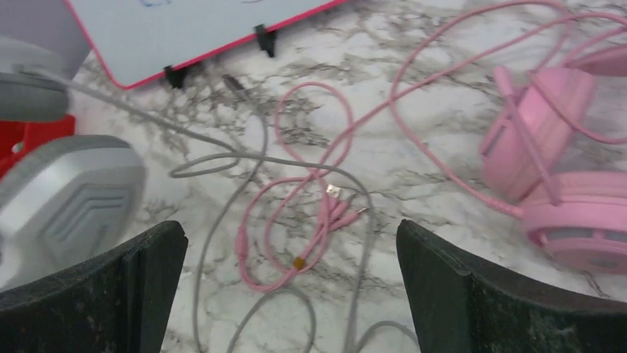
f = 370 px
- Give me the depth of the padded ear cup at pixel [596, 232]. In cm, please. Return JSON.
- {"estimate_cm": 22.4}
- Lateral offset, tool tip to the padded ear cup at pixel [596, 232]? In cm, please. Return JSON. Positive means right.
- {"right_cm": 18.6}
